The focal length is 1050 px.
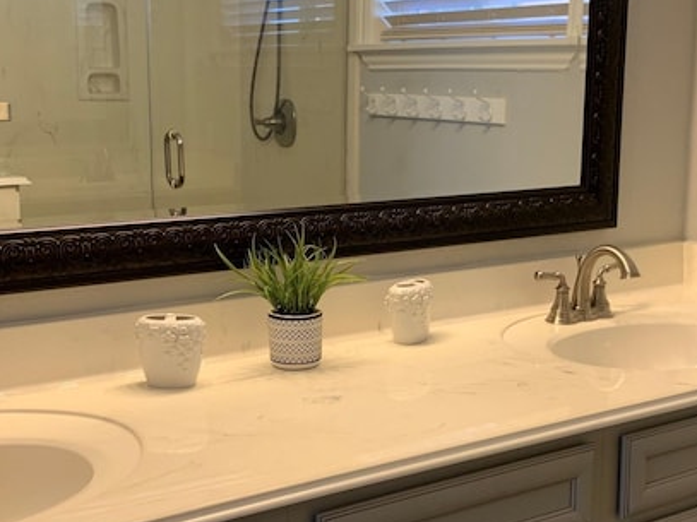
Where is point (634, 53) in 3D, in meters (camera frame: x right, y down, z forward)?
(0.57, -0.41, 2.09)

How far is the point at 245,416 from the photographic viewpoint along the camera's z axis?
138 cm

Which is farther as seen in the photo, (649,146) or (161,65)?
(649,146)

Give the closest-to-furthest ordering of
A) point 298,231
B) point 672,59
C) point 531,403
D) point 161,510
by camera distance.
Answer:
point 161,510 → point 531,403 → point 298,231 → point 672,59

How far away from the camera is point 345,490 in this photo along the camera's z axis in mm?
1196

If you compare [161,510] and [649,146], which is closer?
[161,510]

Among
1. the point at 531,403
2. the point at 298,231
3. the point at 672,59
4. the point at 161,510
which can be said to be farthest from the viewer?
the point at 672,59

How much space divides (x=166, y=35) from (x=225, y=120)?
0.16 metres

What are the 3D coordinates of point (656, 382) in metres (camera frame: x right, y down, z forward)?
(0.46, 0.18, 1.55)

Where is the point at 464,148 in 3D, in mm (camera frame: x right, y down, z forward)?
(211, -205, 1898)

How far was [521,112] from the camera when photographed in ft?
6.44

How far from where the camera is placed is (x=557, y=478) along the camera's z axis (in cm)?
140

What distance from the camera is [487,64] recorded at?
6.30 feet

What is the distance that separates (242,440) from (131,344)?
0.36 metres

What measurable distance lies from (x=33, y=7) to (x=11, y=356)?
1.59 feet

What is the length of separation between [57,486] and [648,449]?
81cm

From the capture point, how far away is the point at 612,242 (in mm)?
2138

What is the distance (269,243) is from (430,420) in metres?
0.46

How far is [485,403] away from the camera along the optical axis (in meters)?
1.45

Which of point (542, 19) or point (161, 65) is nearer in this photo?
point (161, 65)

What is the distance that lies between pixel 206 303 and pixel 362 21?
543 mm

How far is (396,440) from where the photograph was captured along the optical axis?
4.24ft

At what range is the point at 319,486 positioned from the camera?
117 centimetres
